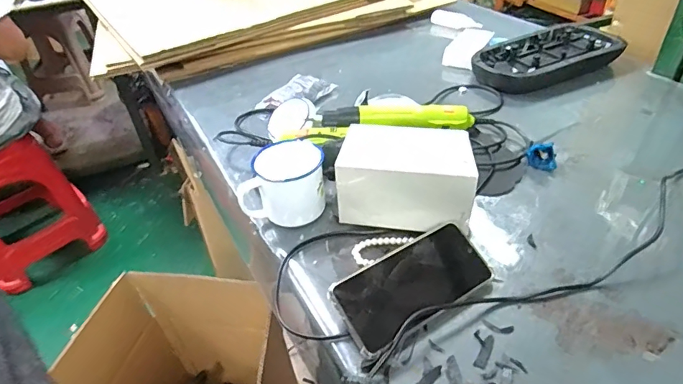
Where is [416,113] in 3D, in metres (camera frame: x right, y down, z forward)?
(0.113, -0.118, 0.670)

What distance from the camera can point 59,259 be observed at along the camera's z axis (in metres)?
1.674

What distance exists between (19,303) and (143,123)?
0.910 m

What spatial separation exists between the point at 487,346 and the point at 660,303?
190 mm

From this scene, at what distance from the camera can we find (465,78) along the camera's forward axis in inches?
35.04

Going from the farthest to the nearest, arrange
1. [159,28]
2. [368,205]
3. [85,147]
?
[85,147] > [159,28] > [368,205]

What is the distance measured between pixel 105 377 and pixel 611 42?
3.865 feet

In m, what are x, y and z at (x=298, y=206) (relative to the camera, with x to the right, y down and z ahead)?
(-0.054, 0.018, 0.564)

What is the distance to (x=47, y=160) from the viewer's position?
1.566 metres

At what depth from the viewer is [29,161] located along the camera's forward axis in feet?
4.933

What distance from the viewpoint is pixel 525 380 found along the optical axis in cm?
39.5

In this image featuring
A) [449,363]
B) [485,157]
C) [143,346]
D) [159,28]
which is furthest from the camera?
[159,28]

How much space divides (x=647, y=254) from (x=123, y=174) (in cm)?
207.4

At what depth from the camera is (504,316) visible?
1.466 ft

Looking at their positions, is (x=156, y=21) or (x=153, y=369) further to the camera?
(x=156, y=21)

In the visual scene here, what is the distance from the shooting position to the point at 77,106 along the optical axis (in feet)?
7.683

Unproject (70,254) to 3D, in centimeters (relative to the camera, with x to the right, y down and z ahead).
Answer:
(-102.8, 23.5, 170.0)

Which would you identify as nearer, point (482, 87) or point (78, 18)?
point (482, 87)

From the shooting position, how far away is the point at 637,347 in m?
0.415

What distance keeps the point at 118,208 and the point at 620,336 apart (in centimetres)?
193.4

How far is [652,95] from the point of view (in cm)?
83.4

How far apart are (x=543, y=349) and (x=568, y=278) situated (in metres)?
0.096

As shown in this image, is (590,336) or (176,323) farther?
(176,323)
